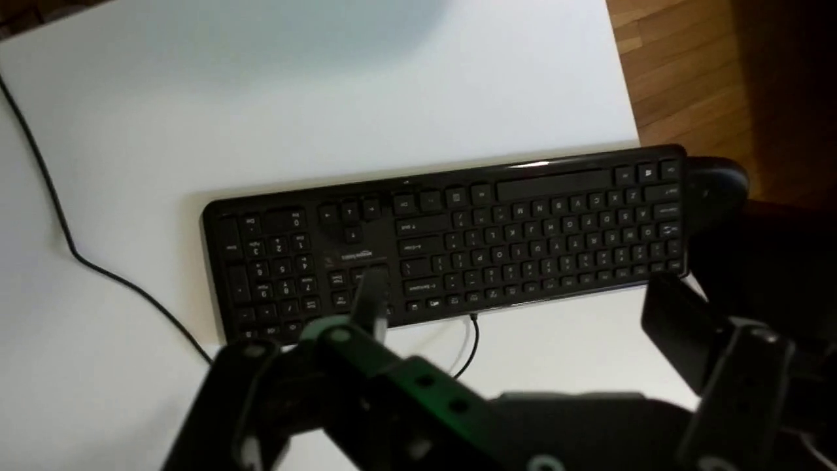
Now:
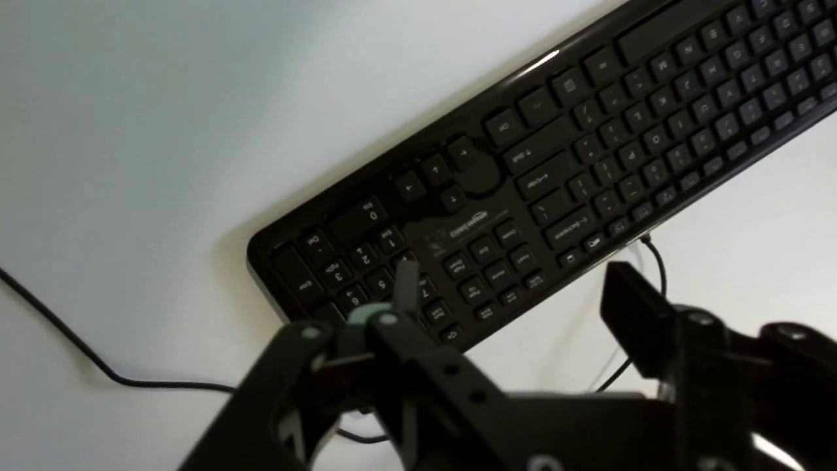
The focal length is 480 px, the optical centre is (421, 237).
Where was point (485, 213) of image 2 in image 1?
[370, 253]
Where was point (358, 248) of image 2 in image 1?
[277, 239]
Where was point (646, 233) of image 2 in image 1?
[474, 313]
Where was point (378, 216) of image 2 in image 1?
[299, 224]
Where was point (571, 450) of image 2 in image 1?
on the gripper
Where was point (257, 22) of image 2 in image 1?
[277, 75]
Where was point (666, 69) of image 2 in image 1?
[522, 214]
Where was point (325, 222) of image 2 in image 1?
[264, 213]
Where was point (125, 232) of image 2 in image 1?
[131, 162]
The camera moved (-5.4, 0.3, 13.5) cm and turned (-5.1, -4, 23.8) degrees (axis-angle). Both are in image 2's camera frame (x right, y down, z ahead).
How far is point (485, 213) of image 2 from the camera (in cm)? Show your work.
Match in image 1: (370, 253)
Lens distortion: small
Without the rotation = (370, 253) rotated by (5.1, 4, -23.8) degrees = (405, 224)
Shift in x = 405 − 485 = -80 px
Pixels from centre = 405 − 421 = -16 px
Depth = (focal length × move right − pixels from centre × move ahead) ÷ shift = (480 × (-5.4) − (-16) × 13.5) ÷ (-80) = (-2592 − (-216)) ÷ (-80) = -2376 ÷ (-80) = 29.7 cm
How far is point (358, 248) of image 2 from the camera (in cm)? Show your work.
Match in image 1: (277, 239)
Lens distortion: small
Without the rotation = (277, 239) rotated by (5.1, 4, -23.8) degrees = (316, 248)
Shift in x = 316 − 358 = -42 px
Pixels from centre = 316 − 421 = -105 px
Depth = (focal length × move right − pixels from centre × move ahead) ÷ shift = (480 × (-5.4) − (-105) × 13.5) ÷ (-42) = (-2592 − (-1417.5)) ÷ (-42) = -1174.5 ÷ (-42) = 28.0 cm
